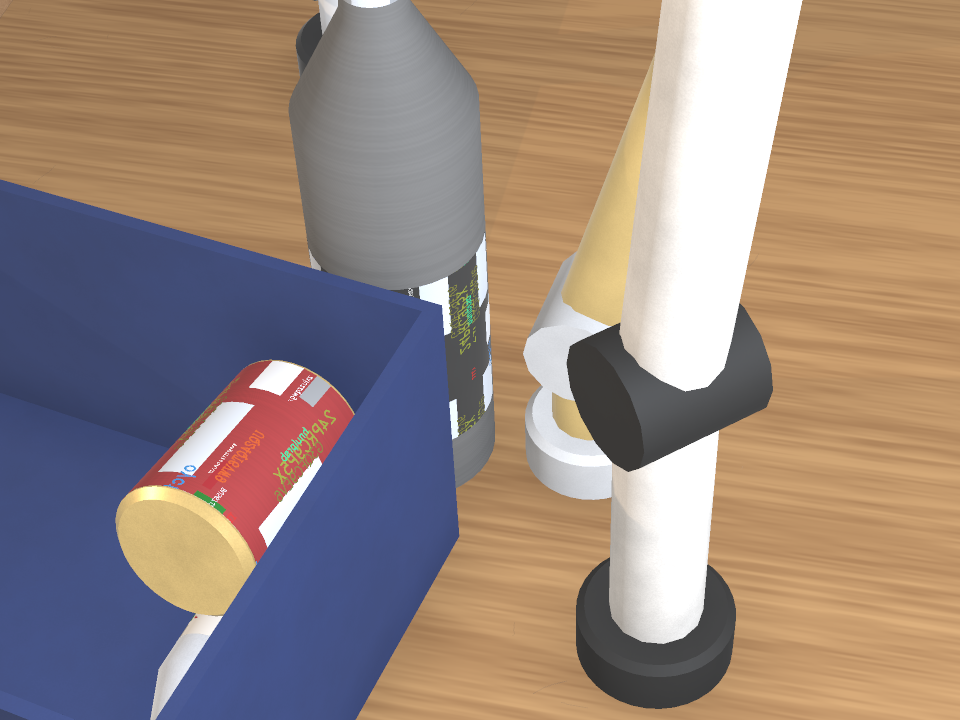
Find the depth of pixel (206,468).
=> 788 millimeters
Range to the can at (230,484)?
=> 785 millimeters
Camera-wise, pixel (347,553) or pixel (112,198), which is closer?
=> Pixel (347,553)
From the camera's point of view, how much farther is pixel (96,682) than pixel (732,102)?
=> 289 millimeters
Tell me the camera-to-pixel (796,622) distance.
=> 890 millimeters
